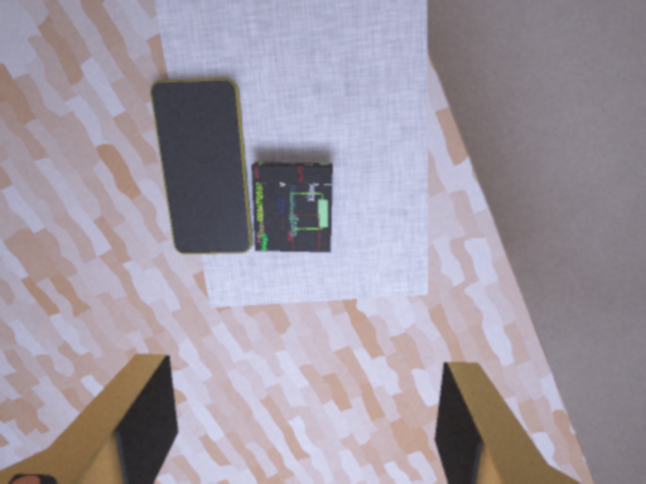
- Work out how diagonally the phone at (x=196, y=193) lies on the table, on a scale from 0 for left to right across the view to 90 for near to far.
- 88 deg
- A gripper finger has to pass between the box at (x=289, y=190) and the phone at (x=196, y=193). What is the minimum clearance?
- 0.5 centimetres
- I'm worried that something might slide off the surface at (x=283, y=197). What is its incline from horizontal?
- 0 deg
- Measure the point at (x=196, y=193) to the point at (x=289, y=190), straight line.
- 8.6 centimetres
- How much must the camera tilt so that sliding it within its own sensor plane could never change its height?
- 18 deg
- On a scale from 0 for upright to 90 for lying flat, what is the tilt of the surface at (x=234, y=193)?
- 90 deg
